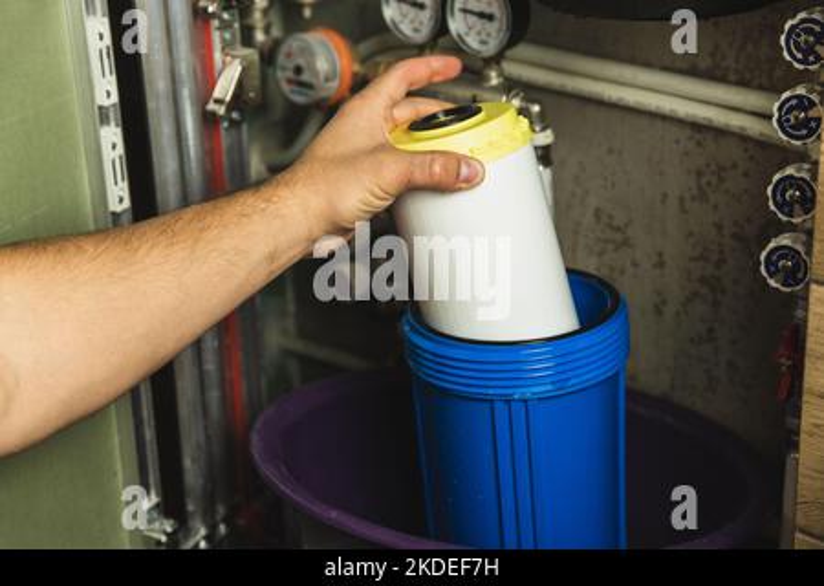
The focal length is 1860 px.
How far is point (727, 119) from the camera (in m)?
1.64
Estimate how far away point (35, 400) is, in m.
1.47
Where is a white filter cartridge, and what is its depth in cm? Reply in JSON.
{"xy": [486, 235], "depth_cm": 149.3}
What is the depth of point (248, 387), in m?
1.90
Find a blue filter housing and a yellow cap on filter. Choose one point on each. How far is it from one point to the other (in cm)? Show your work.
Blue filter housing: pixel (524, 429), depth ~ 155.1 cm
Yellow cap on filter: pixel (467, 132), depth ~ 147.4 cm
Difference across the image ~ 24.6 cm
Depth difference = 155.1 - 147.4 = 7.7 cm
Distance = sqrt(difference across the image**2 + depth difference**2) = sqrt(24.6**2 + 7.7**2) = 25.8 cm
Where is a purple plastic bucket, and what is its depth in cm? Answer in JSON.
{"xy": [383, 484], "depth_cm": 182.9}
